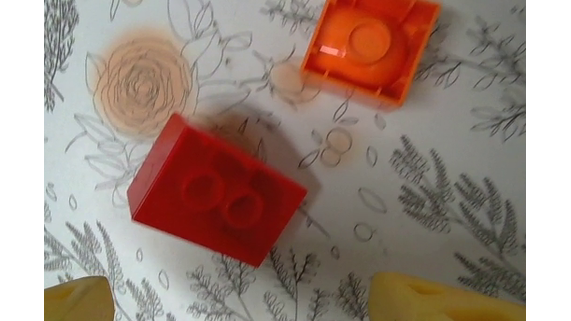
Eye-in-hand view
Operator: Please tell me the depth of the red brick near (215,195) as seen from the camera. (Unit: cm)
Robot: about 10.9 centimeters
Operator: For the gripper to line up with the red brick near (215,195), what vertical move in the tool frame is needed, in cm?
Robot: up 1.4 centimeters
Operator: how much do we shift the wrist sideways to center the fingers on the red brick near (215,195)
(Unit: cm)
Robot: left 0.7 centimeters
